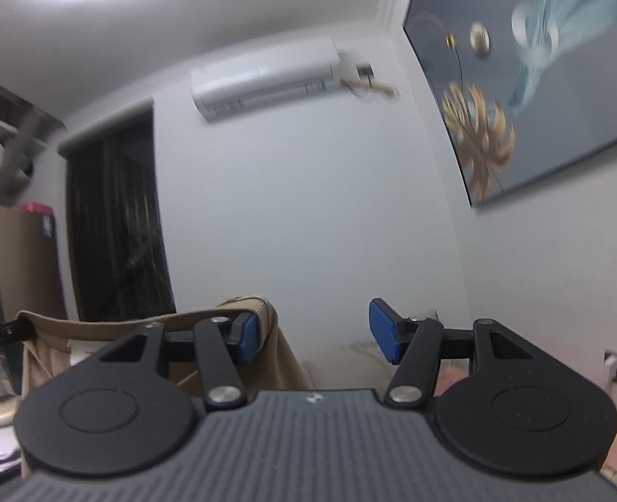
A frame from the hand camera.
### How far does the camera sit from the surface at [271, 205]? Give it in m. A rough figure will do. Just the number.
1.6

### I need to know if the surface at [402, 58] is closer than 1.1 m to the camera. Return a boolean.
false

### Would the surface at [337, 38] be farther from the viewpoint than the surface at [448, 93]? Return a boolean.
true

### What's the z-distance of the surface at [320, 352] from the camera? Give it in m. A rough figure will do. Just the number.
1.5

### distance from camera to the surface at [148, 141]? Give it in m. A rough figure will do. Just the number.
1.7

